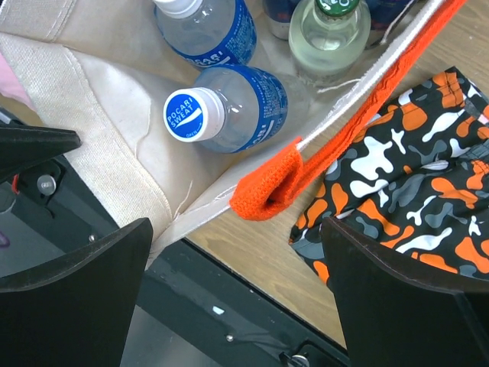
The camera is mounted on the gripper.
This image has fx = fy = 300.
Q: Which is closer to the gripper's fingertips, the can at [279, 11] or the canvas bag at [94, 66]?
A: The canvas bag is the closer one.
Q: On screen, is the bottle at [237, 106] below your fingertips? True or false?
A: False.
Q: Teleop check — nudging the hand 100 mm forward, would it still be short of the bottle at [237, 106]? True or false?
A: false
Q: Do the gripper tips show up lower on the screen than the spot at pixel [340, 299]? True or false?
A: False.
